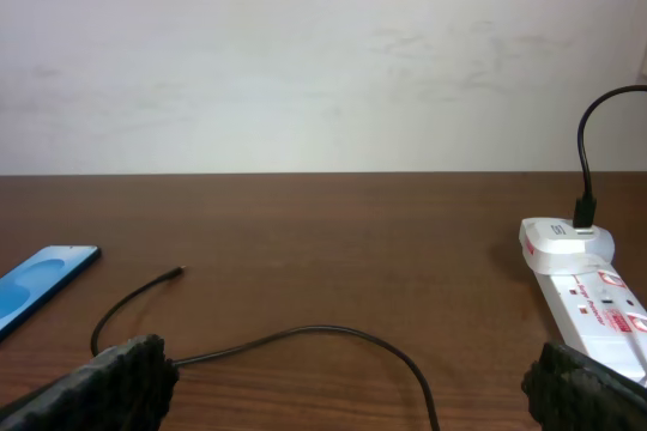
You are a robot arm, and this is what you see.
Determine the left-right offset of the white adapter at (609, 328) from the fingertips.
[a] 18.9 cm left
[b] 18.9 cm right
b
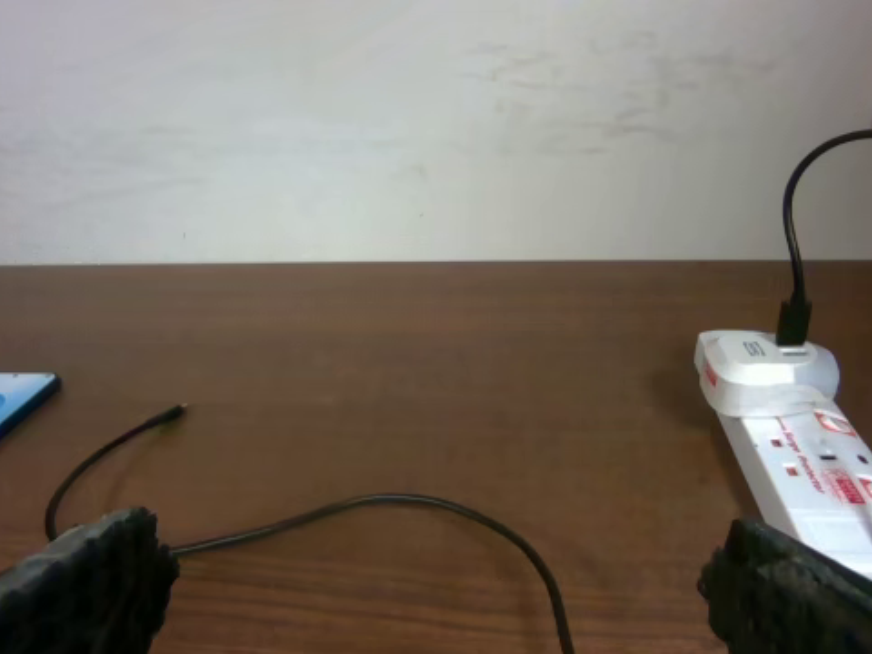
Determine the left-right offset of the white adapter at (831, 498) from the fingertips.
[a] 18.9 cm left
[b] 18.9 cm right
b
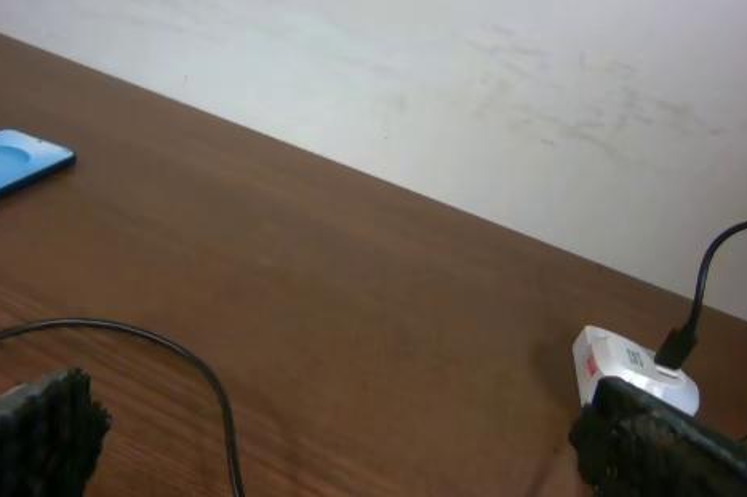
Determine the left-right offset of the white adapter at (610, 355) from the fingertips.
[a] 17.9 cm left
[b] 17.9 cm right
b
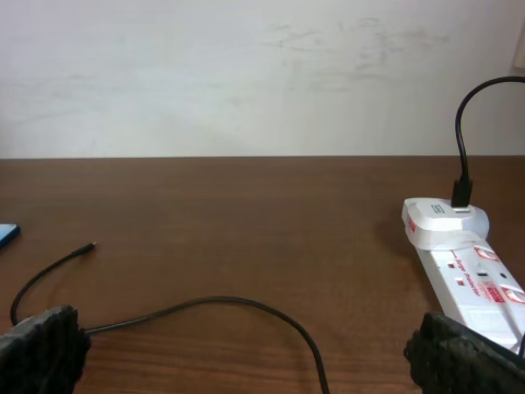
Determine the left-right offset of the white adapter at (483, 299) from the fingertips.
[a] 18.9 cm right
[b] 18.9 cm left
a
